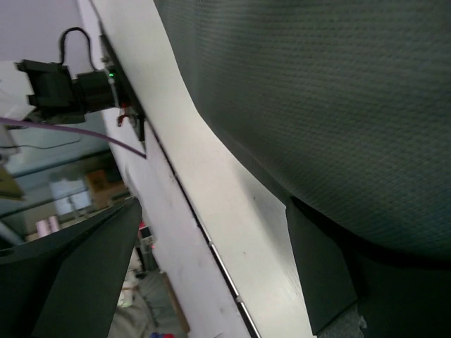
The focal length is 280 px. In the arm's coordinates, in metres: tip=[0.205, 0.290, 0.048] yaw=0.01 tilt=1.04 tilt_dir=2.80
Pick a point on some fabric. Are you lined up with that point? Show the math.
Fabric: pixel (325, 93)
Where the gripper would land, going straight down: (267, 183)
Gap right in the image ≈ 0.054 m
Gap up in the image ≈ 0.074 m
Image right, in the arm's axes = (cos(yaw), sin(yaw)) = (cos(0.01), sin(0.01)) = (1.000, 0.010)
Image up, in the arm's axes = (-sin(yaw), cos(yaw)) = (-0.010, 1.000)
Move = gap right × image right + gap up × image up = 0.054 × (1.000, 0.010) + 0.074 × (-0.010, 1.000) = (0.053, 0.075) m
Target = tip + move = (0.205, 0.290) + (0.053, 0.075) = (0.258, 0.365) m
Length of the move = √(0.053² + 0.075²) = 0.092 m
Lined up (within 0.02 m)? 0.092 ≥ 0.02, so no
